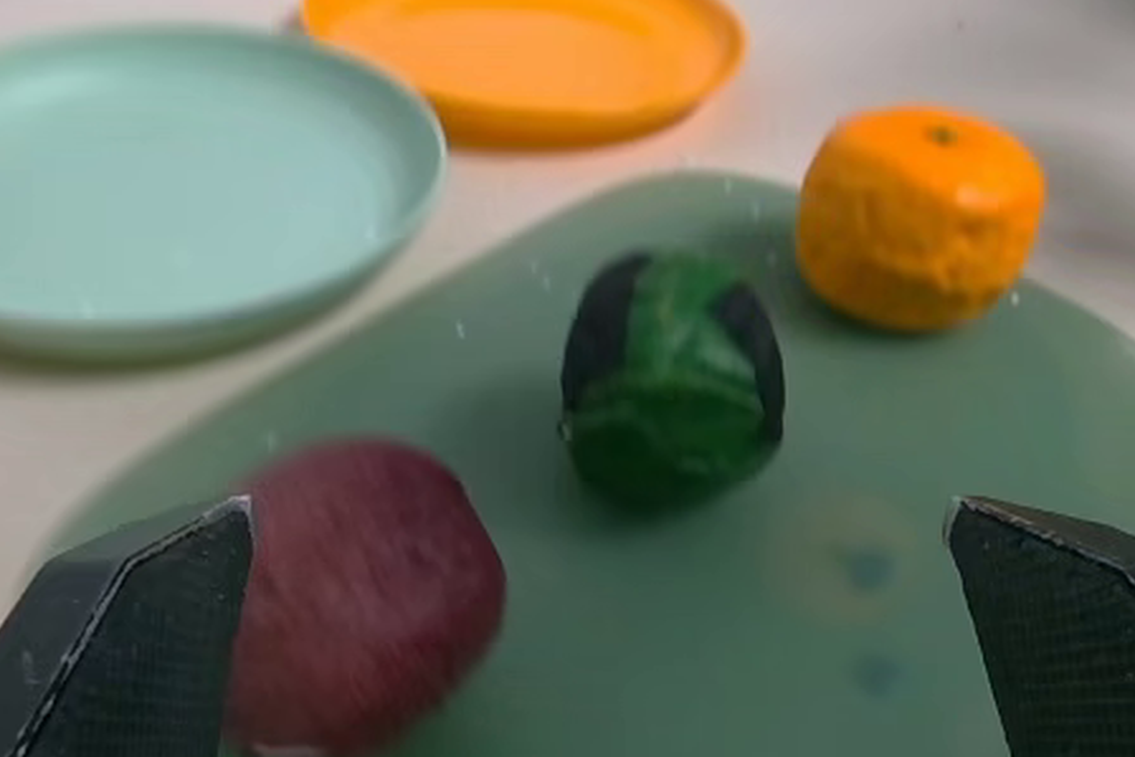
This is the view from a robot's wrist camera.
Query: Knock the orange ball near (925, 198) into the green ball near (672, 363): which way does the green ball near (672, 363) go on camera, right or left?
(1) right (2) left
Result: 2
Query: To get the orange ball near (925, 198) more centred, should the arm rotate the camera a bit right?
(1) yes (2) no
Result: 1
